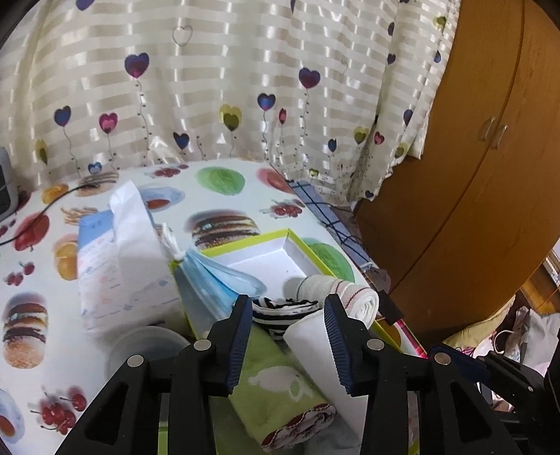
Please report the distance between the lens and the tissue pack located at (115,263).
Answer: I'd say 141 millimeters.
Which one is less deep in the scene, the rolled green towel located at (279,379) or the surface at (227,135)?
Answer: The rolled green towel located at (279,379) is nearer.
Depth estimate for the rolled white bandage located at (347,294), please.
Answer: Estimated at 176 millimeters.
Less than 190 millimeters between the lens and the folded white cloth located at (313,346)? Return a boolean.
Answer: true
The tissue pack located at (115,263) and the wooden wardrobe located at (474,167): distance?
Answer: Around 927 millimeters, point to point.
quick q: the surface at (194,124) under 300 millimeters from the cam? Return a boolean.
Answer: false
distance from camera to the black-and-white striped cloth located at (283,310)?
Answer: Around 177 millimeters.
Which is the more faraway one, the wooden wardrobe located at (474,167) or the surface at (262,261)?
Answer: The more distant is the wooden wardrobe located at (474,167).
